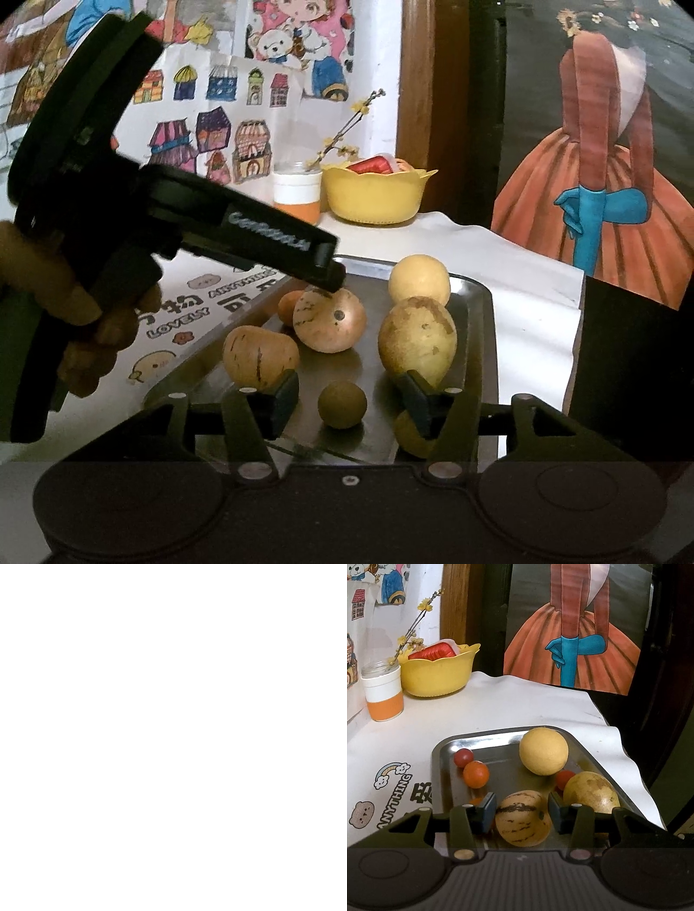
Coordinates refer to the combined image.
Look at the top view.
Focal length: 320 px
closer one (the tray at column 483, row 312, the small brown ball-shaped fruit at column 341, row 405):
The small brown ball-shaped fruit
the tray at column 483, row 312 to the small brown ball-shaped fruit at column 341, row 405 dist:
17.3 cm
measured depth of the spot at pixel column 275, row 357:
17.6 cm
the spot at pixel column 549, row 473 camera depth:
4.8 cm
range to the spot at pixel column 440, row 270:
26.9 cm
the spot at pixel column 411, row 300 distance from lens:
20.7 cm
